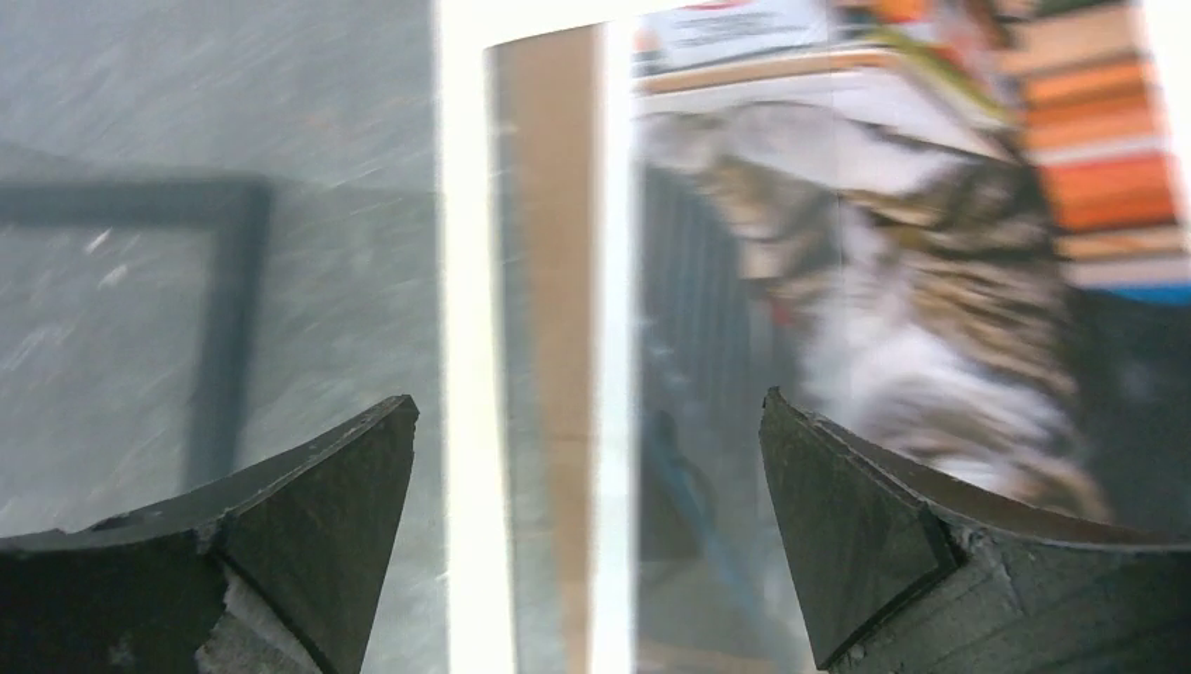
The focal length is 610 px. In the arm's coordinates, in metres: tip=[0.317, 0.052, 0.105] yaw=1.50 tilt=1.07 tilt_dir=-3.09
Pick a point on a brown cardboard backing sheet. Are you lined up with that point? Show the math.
Brown cardboard backing sheet: pixel (548, 62)
Spot straight below the gripper: (638, 421)
Gap right in the picture ≈ -0.038 m
Gap up in the picture ≈ 0.161 m
Picture right, in the arm's axes = (cos(yaw), sin(yaw)) = (cos(1.50), sin(1.50)) = (0.071, 0.997)
Picture up, in the arm's axes = (-sin(yaw), cos(yaw)) = (-0.997, 0.071)
Move = gap right × picture right + gap up × picture up = -0.038 × (0.071, 0.997) + 0.161 × (-0.997, 0.071) = (-0.163, -0.026) m
New position = tip + move = (0.317, 0.052) + (-0.163, -0.026) = (0.154, 0.026) m
Distance to move = √((-0.163)² + (-0.026)²) = 0.165 m
Lined up (within 0.02 m)? 0.165 ≥ 0.02, so no
